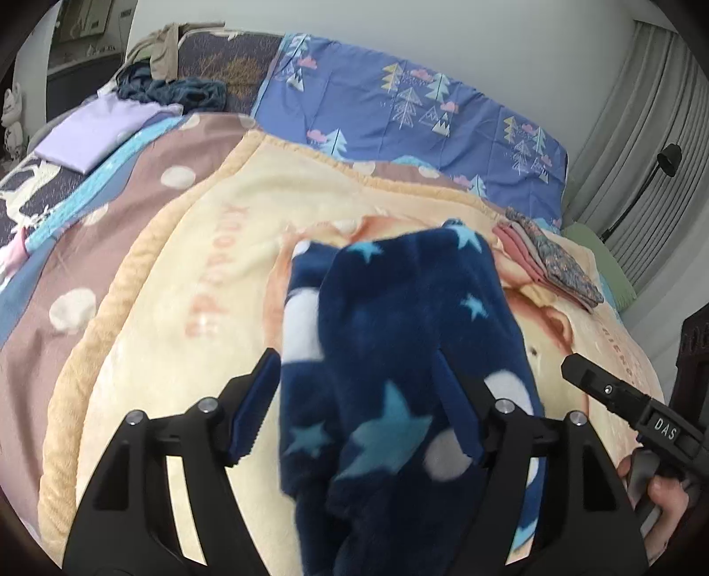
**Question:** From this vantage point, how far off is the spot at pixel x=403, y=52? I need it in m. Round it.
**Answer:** ~0.82m

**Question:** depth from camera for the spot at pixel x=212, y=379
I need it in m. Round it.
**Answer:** ~0.16m

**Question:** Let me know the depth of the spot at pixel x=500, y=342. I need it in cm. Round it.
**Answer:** ~16cm

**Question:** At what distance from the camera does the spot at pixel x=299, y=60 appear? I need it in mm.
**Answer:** ~763mm

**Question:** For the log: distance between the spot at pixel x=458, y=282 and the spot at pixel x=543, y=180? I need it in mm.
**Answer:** ~1265mm

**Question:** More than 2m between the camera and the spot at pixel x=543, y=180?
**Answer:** no

